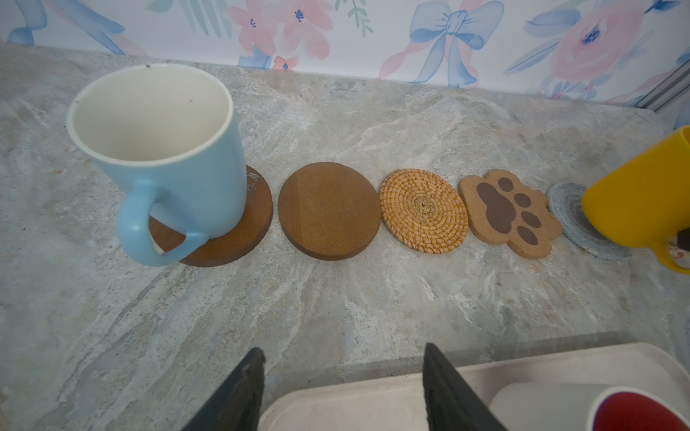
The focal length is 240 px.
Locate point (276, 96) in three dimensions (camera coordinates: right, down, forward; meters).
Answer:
(-0.089, -0.165, 0.341)

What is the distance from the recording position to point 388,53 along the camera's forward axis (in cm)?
40.1

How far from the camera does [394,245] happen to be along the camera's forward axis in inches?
10.00

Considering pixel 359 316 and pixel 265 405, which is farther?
pixel 359 316

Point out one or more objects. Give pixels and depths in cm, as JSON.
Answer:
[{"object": "tray", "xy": [336, 404], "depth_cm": 17.8}, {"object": "blue-grey coaster", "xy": [567, 214], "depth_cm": 30.4}]

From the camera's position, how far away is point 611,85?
0.493 metres

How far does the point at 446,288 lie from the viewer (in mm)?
239

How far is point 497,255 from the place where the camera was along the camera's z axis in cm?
26.7

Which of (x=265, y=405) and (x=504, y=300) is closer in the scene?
(x=265, y=405)

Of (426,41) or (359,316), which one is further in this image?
(426,41)

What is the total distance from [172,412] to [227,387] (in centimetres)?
14.3

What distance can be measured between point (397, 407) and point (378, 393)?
1.6 centimetres

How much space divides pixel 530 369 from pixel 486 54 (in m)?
0.453

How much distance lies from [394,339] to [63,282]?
0.896ft

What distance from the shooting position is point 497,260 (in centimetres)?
26.3

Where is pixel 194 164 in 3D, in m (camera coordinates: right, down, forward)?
(-0.079, -0.029, 0.133)

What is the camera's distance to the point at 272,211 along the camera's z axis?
9.52 inches

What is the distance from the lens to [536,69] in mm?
449
